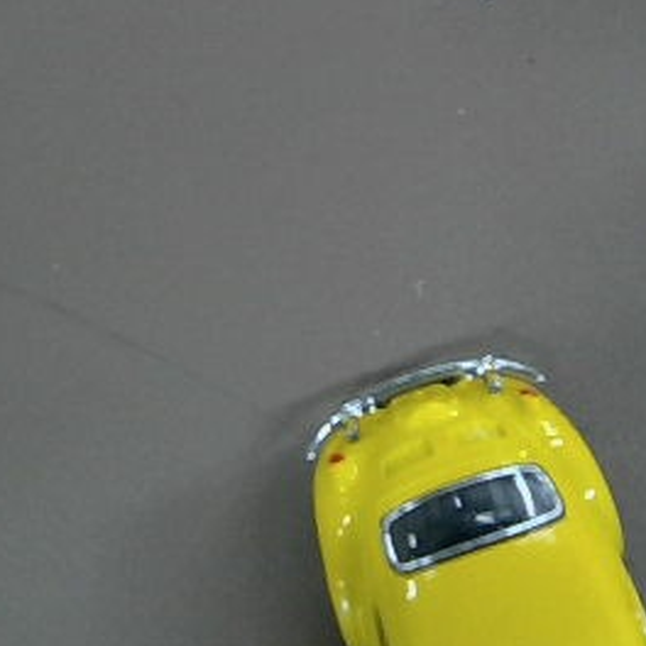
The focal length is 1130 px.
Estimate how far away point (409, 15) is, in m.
0.221
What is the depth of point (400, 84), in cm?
21.7
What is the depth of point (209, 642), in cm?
19.1
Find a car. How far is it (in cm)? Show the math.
Location: (483, 590)
Opposite edges: (342, 642), (623, 548)
Span in pixels = sqrt((623 - 342)^2 + (642 - 548)^2) = 296 px
Physical span ≈ 4.4 cm
Distance from the camera = focal length * physical span / span in pixels = 1130 * 4.4 / 296 = 16.8 cm
